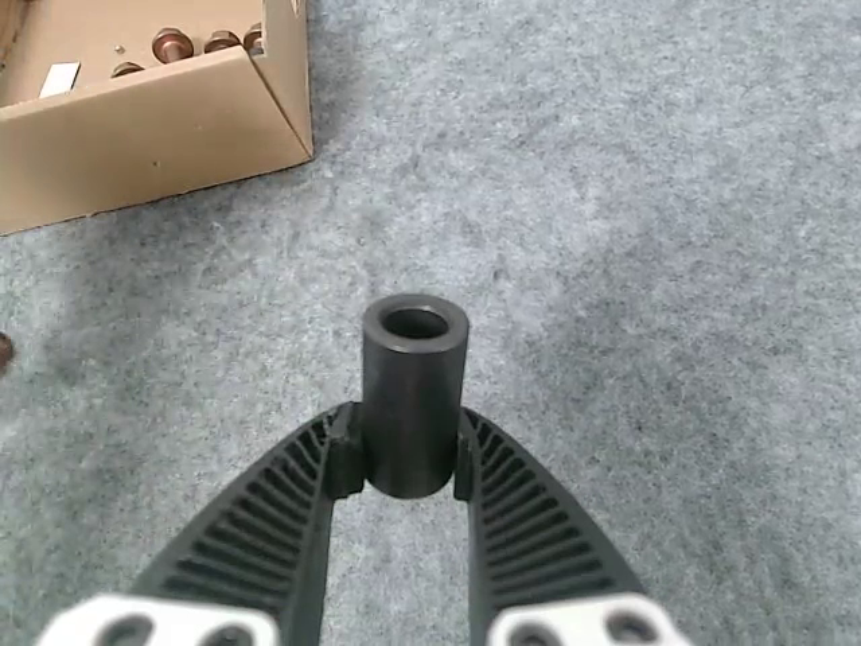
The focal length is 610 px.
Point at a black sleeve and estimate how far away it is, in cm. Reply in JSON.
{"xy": [415, 397], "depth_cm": 11.2}
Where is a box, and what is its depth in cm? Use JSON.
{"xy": [148, 141], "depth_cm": 26.4}
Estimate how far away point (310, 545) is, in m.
0.091
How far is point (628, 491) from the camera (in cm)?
20.9
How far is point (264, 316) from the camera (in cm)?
26.3
